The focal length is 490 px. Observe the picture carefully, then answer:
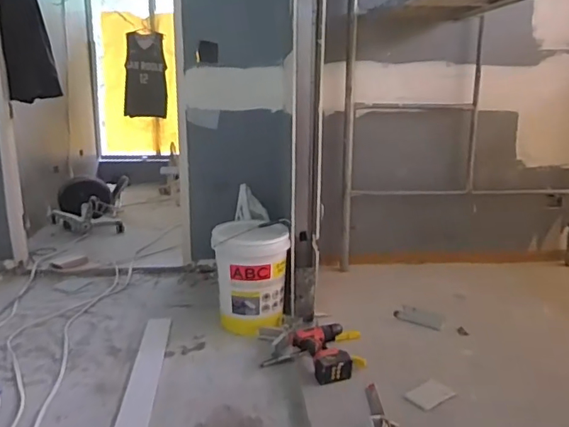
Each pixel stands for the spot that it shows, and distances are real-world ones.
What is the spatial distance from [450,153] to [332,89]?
2.059 feet

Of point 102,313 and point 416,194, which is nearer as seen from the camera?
point 102,313

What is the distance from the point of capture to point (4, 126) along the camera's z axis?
2223 millimetres

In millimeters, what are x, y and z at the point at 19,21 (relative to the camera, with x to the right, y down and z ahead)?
(-1202, -872, 2158)

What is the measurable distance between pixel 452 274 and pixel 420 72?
93.1 cm

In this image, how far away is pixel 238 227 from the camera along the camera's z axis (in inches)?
75.12

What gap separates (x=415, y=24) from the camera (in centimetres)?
217.3

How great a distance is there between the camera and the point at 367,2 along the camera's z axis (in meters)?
2.089

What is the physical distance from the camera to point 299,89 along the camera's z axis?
178.5 cm

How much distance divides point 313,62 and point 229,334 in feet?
3.479

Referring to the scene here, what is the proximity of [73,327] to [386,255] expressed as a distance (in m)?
1.423

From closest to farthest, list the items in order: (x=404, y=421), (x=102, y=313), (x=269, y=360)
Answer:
(x=404, y=421) < (x=269, y=360) < (x=102, y=313)

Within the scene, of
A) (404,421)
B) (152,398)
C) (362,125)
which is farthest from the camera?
(362,125)

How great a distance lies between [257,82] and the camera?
2.223 metres

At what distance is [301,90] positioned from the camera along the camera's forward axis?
1788 mm

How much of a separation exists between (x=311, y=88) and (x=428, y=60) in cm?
80.1

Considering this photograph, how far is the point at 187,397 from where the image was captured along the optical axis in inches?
59.99

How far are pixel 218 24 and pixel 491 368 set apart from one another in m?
1.754

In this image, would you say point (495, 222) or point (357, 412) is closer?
point (357, 412)

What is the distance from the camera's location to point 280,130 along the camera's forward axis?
7.360 feet

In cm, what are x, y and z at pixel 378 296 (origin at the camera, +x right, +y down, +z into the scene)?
(40.9, 35.8, 213.1)

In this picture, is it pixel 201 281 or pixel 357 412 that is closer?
pixel 357 412

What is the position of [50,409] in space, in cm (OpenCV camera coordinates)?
(-68.3, 57.0, 142.7)
